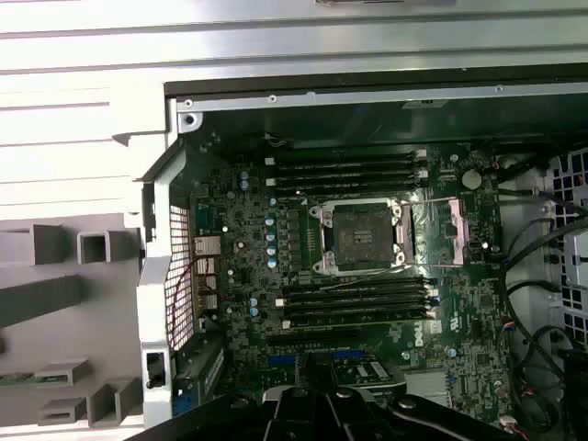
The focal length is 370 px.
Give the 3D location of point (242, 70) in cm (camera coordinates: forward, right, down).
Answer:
(38.6, -5.4, -16.5)

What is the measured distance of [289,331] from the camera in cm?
35.9

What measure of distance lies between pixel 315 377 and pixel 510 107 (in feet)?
0.736

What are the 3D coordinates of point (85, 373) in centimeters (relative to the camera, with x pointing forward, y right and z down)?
(36.6, -21.0, 15.0)

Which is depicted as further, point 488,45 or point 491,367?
point 488,45

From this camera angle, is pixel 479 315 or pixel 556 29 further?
pixel 556 29

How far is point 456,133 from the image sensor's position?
0.340 m

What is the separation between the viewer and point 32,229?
33.2 cm

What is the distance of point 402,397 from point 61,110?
1.395ft

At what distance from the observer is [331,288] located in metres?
0.359

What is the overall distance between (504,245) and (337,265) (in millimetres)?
179

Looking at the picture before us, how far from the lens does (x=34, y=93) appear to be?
1.250 ft

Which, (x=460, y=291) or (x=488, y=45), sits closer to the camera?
(x=460, y=291)

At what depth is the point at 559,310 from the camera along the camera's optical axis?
37.7cm

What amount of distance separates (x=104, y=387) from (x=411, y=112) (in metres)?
0.368

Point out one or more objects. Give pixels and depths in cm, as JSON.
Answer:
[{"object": "socket", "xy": [366, 234], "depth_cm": 36.2}, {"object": "motherboard", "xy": [247, 303], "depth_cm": 35.9}]

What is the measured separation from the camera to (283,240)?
1.188 ft

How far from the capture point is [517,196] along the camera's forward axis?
38.5 cm
